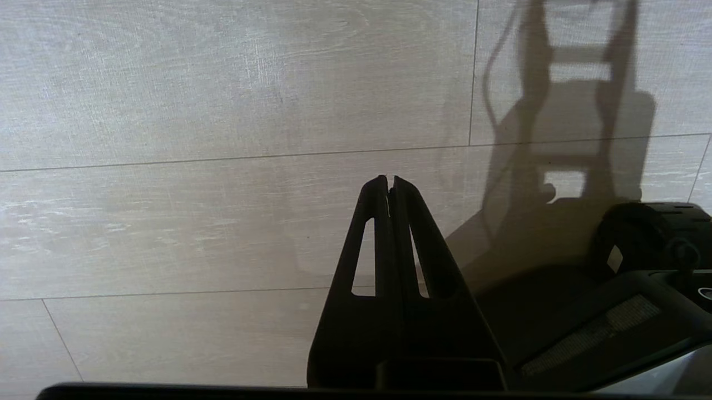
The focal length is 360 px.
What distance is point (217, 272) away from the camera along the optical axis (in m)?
0.508

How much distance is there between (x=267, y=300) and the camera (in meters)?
0.526

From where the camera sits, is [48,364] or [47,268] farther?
[48,364]

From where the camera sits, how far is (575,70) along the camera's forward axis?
0.393 metres

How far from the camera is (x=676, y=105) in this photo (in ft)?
1.332

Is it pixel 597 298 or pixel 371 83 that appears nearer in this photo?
pixel 597 298

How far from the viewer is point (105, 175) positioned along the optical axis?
0.453m

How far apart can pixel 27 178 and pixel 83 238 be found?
0.321ft

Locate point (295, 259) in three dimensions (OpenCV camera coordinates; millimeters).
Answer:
(-85, 76, 496)

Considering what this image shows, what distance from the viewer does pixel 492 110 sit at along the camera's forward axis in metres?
0.412

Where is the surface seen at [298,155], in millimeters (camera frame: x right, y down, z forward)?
(-71, -58, 437)

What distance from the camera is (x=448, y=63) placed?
15.44 inches

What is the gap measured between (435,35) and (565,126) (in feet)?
0.609

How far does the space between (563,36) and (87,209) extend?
1.996 feet

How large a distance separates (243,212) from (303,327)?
0.202 meters

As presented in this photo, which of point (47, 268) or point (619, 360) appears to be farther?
point (47, 268)

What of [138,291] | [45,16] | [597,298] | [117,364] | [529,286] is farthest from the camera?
[117,364]

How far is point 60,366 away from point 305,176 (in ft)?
1.767

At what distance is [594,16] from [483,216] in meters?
0.245

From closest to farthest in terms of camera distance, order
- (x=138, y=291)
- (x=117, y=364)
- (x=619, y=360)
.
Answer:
(x=619, y=360) → (x=138, y=291) → (x=117, y=364)

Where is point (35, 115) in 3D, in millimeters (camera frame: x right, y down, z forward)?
(-378, -104, 423)

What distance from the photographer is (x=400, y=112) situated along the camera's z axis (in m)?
0.415

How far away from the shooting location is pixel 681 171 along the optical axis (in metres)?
0.438
